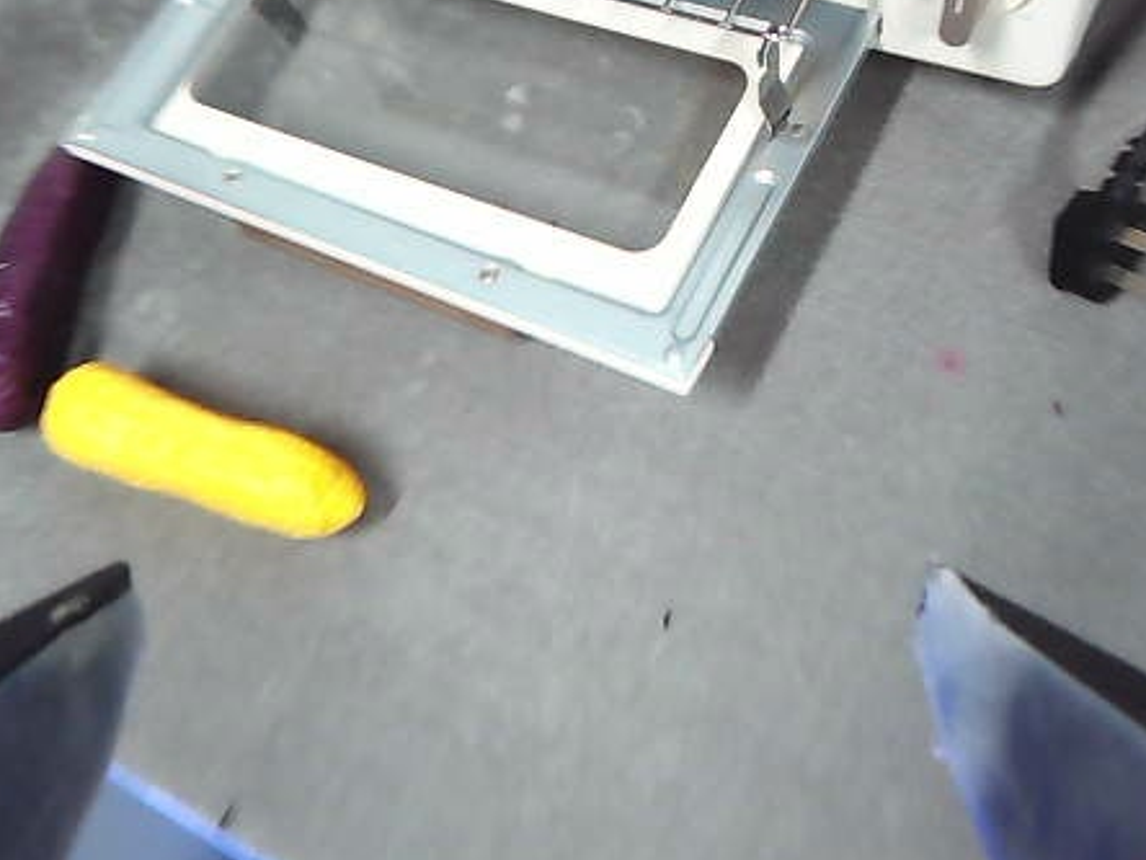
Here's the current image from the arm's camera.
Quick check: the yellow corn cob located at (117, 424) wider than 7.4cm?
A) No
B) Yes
A
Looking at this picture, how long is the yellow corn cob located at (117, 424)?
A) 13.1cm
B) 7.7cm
A
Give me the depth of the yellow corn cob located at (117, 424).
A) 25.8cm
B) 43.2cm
B
